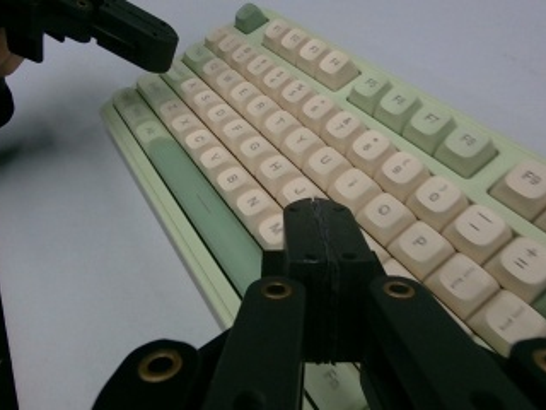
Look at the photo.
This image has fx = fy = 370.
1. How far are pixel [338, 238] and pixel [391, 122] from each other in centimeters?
10.7
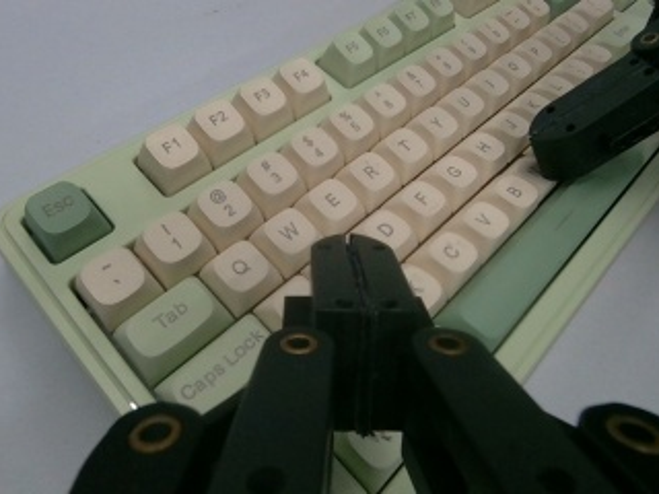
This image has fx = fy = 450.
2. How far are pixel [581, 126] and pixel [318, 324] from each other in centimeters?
12.2
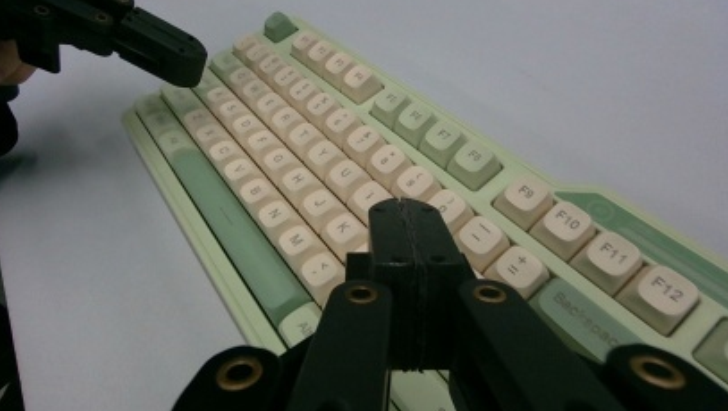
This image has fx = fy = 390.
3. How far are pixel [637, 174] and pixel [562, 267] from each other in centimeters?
9.5
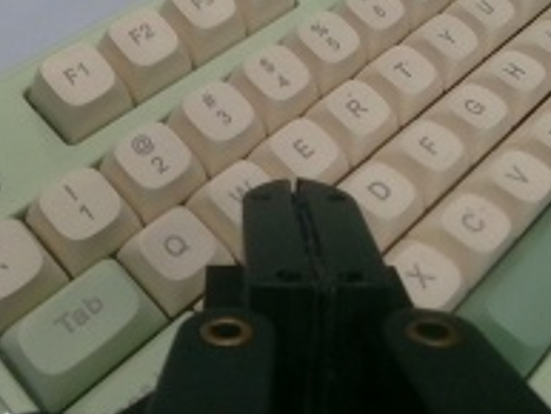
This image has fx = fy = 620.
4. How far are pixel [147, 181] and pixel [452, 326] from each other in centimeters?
7.6
